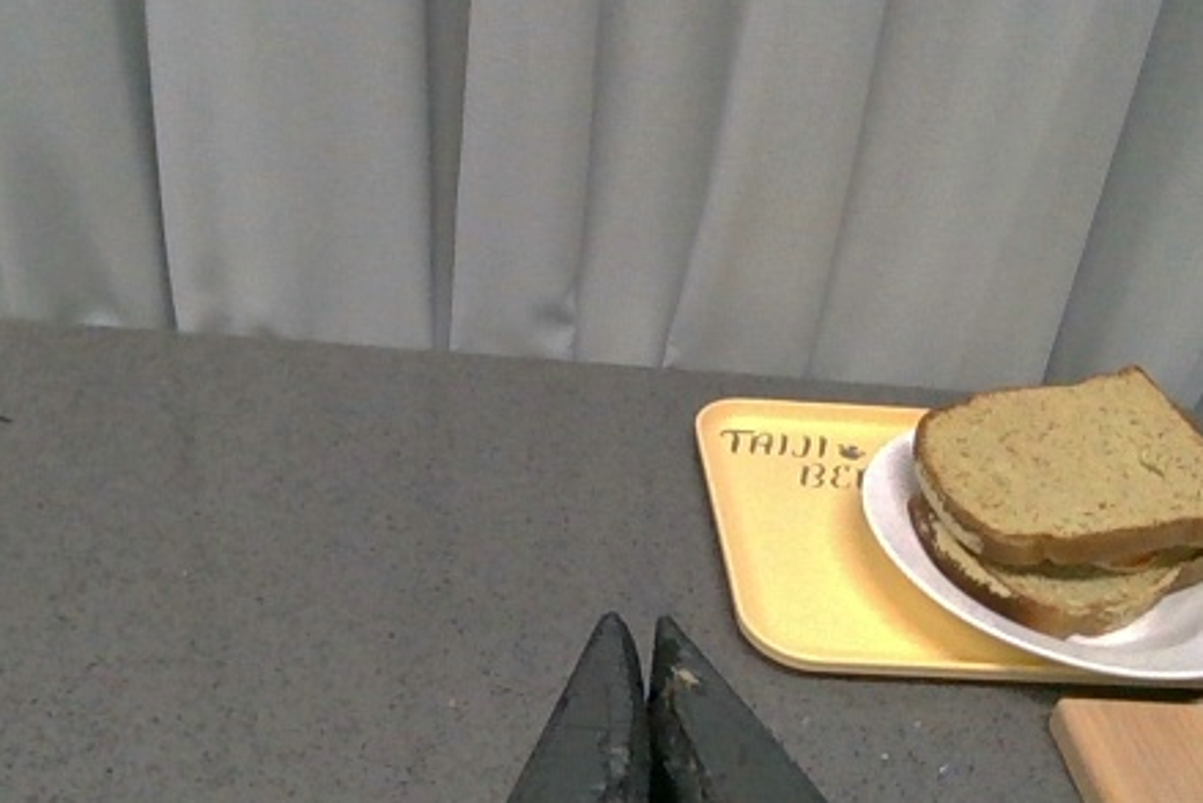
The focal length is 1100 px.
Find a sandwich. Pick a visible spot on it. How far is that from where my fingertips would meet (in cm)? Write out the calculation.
Where the fingertips would meet: pixel (618, 682), depth ≈ 10.2 cm
Sandwich: pixel (1081, 502), depth ≈ 51.2 cm
Forward = object depth − fingertip depth = 51.2 − 10.2 = 41.0 cm
Right of the fingertips ≈ 25.4 cm
Down from the fingertips ≈ 0.3 cm
Total distance = √(forward² + right² + down²) = √(41.0² + 25.4² + 0.3²) = 48.2 cm
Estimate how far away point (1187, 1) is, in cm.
61.5
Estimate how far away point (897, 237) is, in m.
0.679
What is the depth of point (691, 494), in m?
0.617
